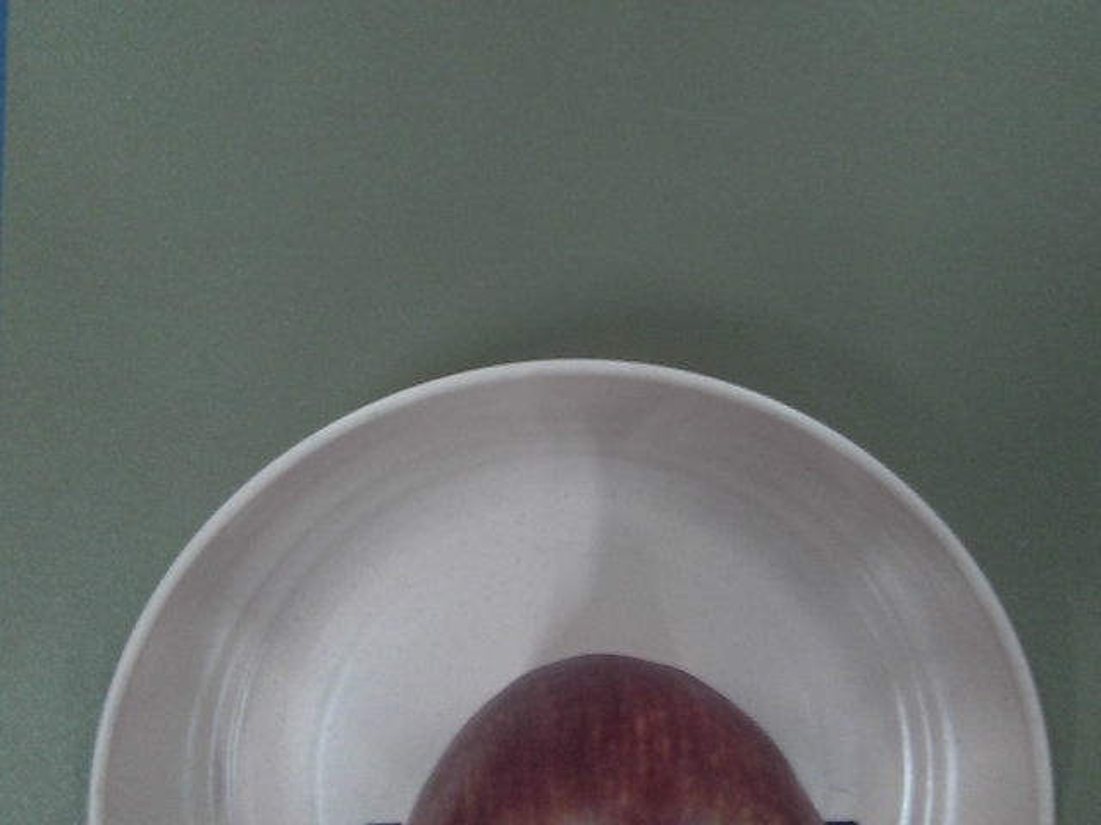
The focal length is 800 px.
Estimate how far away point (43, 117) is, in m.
0.185
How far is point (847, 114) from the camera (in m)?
0.186
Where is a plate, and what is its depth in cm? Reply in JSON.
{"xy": [585, 516], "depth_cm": 18.5}
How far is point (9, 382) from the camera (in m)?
0.190
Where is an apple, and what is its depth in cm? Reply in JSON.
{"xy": [611, 748], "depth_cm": 13.8}
